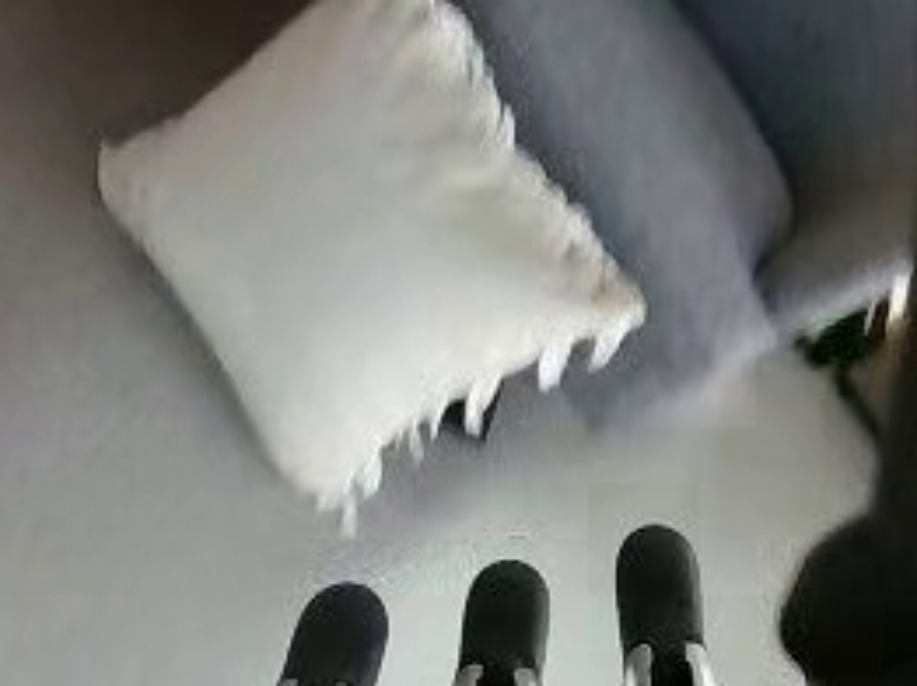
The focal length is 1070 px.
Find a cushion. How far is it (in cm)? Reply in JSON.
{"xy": [372, 260], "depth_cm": 89.3}
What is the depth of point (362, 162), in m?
0.877
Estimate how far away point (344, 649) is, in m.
0.144
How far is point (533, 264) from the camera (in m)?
0.881
